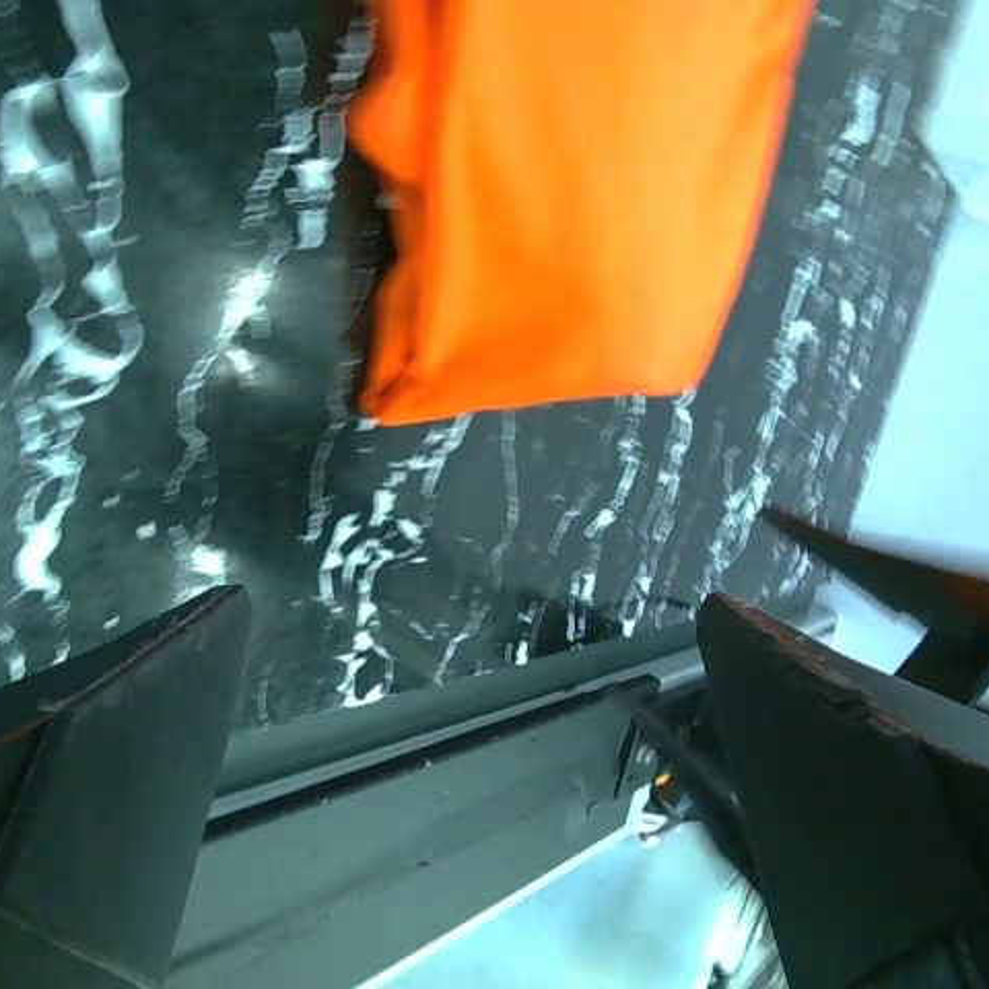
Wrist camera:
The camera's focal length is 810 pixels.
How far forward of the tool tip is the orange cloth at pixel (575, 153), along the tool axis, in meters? 0.188
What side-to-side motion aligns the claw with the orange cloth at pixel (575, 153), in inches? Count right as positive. 1.3
